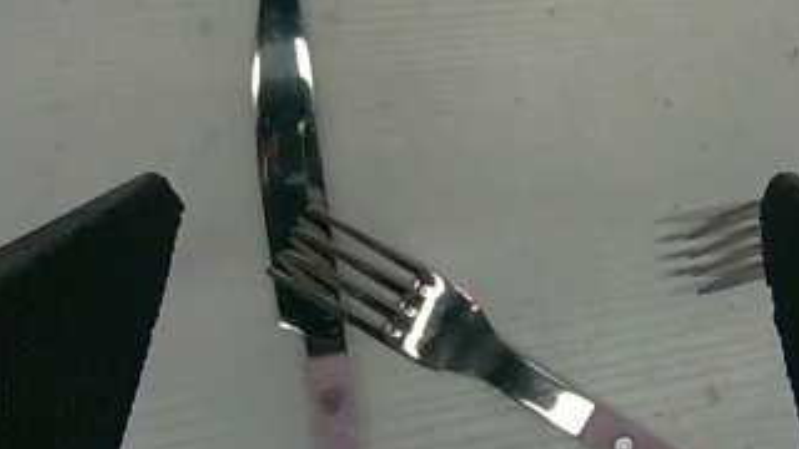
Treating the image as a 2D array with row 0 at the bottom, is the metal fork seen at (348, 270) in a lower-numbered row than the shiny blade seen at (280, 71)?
Yes.
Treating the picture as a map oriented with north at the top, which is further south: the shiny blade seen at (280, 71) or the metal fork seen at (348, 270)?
The metal fork.
